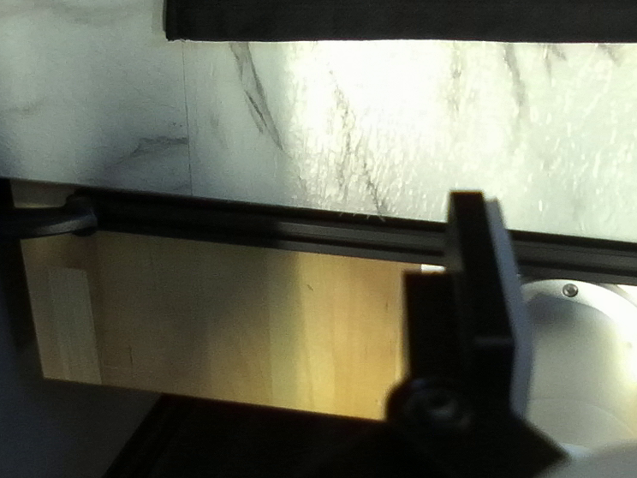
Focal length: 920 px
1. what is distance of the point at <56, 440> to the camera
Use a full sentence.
The distance between the lens and the point at <56, 440> is 82.1 centimeters.
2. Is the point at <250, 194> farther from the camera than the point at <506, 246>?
Yes.
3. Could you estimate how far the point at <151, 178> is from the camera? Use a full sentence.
The z-distance from the camera to the point at <151, 178> is 61.0 centimeters.
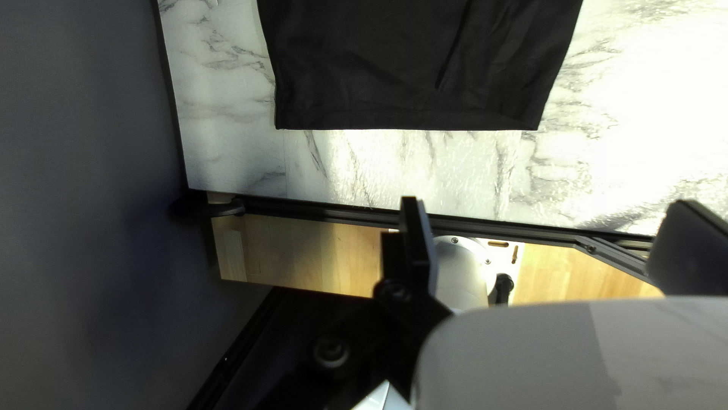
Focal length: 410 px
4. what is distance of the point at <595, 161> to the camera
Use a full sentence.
The distance between the lens and the point at <595, 161> is 49.5 centimeters.
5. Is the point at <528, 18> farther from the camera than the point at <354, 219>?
No.
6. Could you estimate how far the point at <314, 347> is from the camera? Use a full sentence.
The z-distance from the camera to the point at <314, 347> is 9.2 centimeters.
